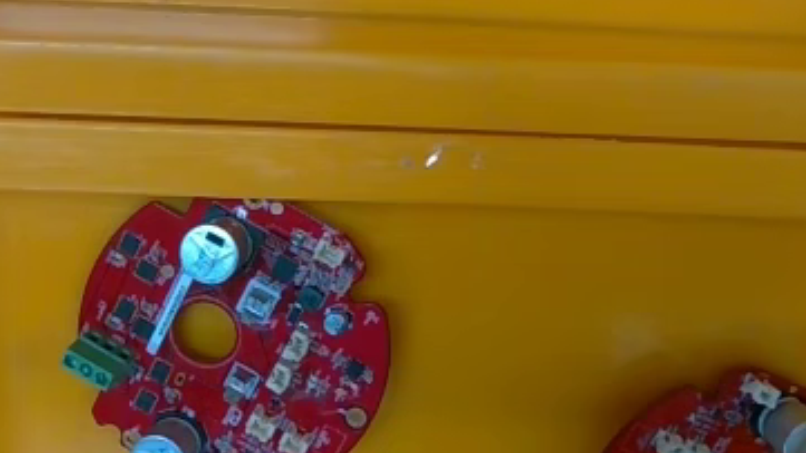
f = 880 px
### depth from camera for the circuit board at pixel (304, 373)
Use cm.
It's roughly 25.3 centimetres from the lens.

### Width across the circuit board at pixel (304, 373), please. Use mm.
About 91 millimetres.

